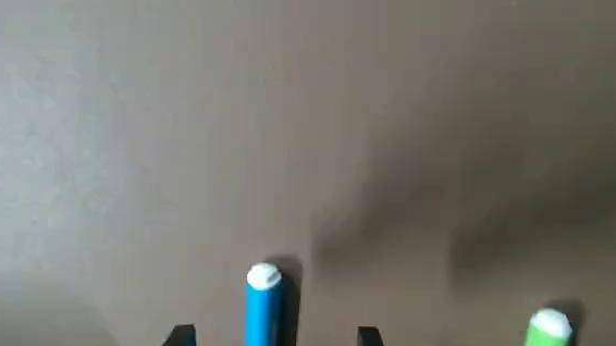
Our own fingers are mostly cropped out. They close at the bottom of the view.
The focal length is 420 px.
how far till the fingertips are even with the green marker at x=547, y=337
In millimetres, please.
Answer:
Depth-wise, along the approach, the green marker at x=547, y=337 lies in front of the fingers by 24 millimetres.
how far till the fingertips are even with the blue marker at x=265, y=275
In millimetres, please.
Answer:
Depth-wise, along the approach, the blue marker at x=265, y=275 lies in front of the fingers by 32 millimetres.
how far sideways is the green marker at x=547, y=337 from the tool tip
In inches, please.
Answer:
Taken left-right from the claw, the green marker at x=547, y=337 is located 4.5 inches to the right.
